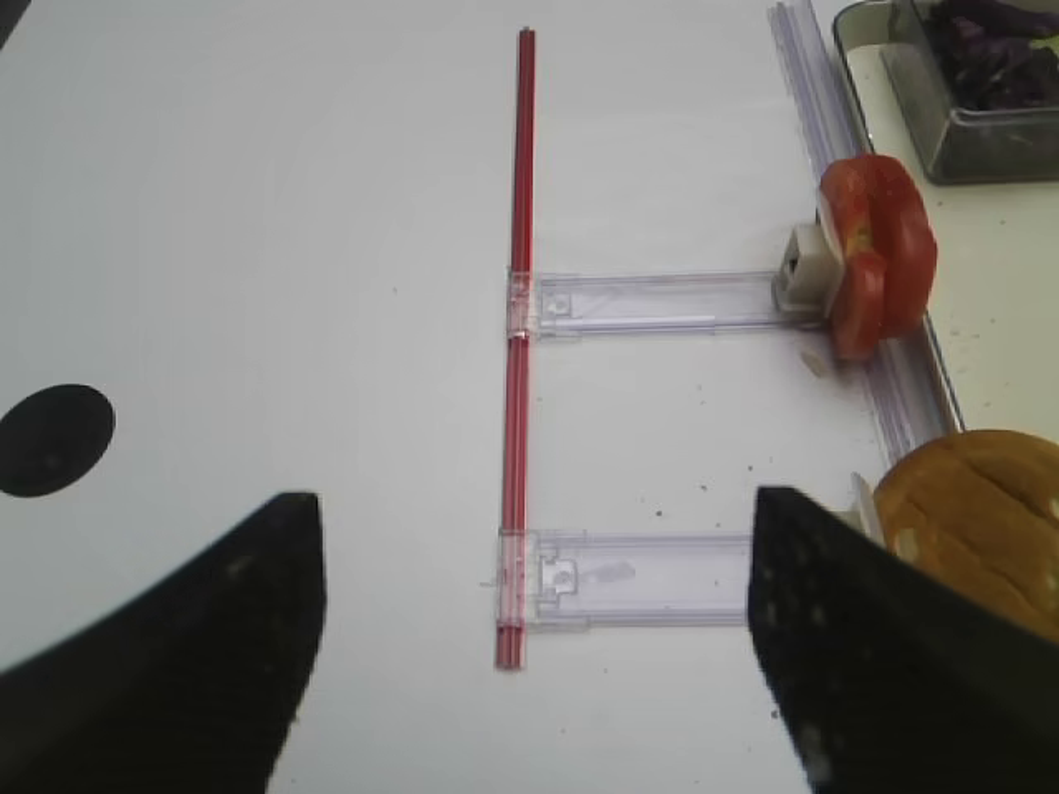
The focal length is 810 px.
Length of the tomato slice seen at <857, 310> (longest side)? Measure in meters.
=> 0.045 meters.
